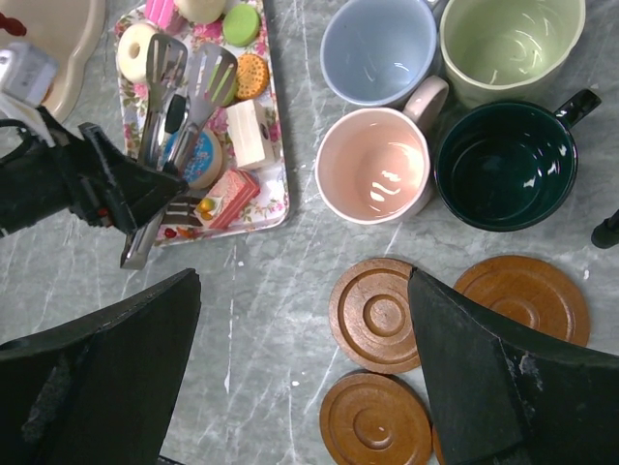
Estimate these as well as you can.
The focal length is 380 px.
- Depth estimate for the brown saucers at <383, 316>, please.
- Around 0.36m.
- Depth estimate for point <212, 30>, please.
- Around 0.44m.
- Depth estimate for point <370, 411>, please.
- Around 0.37m.
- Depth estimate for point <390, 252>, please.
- Around 0.37m.
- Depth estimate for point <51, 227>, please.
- Around 0.55m.
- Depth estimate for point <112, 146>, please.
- Around 0.32m.
